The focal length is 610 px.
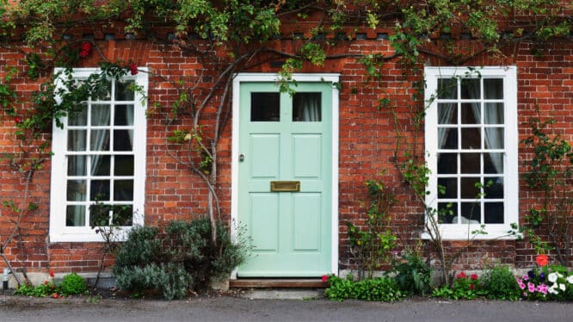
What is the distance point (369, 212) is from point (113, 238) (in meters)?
3.20

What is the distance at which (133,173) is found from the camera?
777 centimetres

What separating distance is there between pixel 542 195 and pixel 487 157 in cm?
83

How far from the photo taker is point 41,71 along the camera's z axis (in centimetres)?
779

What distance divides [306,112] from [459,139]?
6.56 feet

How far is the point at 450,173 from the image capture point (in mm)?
7867

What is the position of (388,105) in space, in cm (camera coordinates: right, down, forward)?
(130, -71, 775)

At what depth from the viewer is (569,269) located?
7707mm

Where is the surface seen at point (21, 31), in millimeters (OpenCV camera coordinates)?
(-3374, -1651, 7777)

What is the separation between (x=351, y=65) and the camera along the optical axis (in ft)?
25.6

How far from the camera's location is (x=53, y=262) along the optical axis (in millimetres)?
7625

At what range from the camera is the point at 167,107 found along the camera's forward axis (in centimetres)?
776

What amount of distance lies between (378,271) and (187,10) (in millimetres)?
3935

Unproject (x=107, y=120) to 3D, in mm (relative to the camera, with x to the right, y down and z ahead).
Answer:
(-2318, -517, 7879)

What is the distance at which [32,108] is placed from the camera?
305 inches

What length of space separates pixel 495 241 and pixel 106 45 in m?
5.52

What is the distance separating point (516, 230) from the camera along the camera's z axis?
7699 millimetres

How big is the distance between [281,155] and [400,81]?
1.79m
